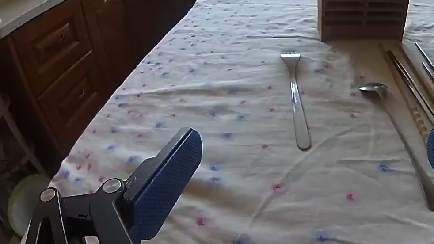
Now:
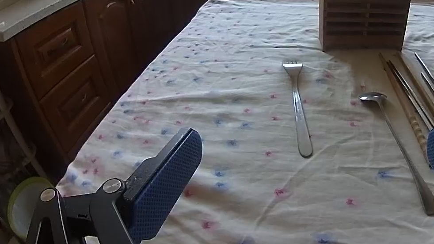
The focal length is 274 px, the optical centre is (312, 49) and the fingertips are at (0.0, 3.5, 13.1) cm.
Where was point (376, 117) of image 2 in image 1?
[376, 108]
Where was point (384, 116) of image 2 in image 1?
[384, 107]
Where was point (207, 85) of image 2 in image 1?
[202, 77]
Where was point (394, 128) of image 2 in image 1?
[396, 119]
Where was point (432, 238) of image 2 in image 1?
out of view
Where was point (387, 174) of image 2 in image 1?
[388, 167]
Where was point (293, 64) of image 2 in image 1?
[291, 55]
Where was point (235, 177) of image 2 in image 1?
[230, 171]
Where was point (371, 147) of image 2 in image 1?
[372, 139]
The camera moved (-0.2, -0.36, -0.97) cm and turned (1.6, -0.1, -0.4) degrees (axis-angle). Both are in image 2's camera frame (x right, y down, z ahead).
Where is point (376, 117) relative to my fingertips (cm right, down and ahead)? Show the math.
Same point in image 1: (376, 108)
Lens distortion: small
With the camera's turn undone = (376, 108) rotated by (-1.6, 0.1, 0.4) degrees = (376, 117)
Parallax in x = 376 - 376 = 0 px, too small to triangulate
Estimated depth ≈ 29.4 cm
Right of the camera ≈ 7.2 cm
Down from the camera ≈ 7.5 cm
Offset = (right, down, depth) - fingertips = (7.2, 7.5, 29.4) - (0.0, 3.5, 13.1) = (7.2, 4.0, 16.3) cm
Between the fingers? no
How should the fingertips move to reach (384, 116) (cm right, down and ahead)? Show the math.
Same point in image 1: (384, 107)
Lens distortion: small
With the camera's turn undone = (384, 107) rotated by (-1.6, 0.1, 0.4) degrees = (385, 116)
Parallax in x = 385 - 384 = 1 px, too small to triangulate
Estimated depth ≈ 29.5 cm
Right of the camera ≈ 8.1 cm
Down from the camera ≈ 7.6 cm
Offset = (right, down, depth) - fingertips = (8.1, 7.6, 29.5) - (0.0, 3.5, 13.1) = (8.1, 4.1, 16.4) cm
Between the fingers? no
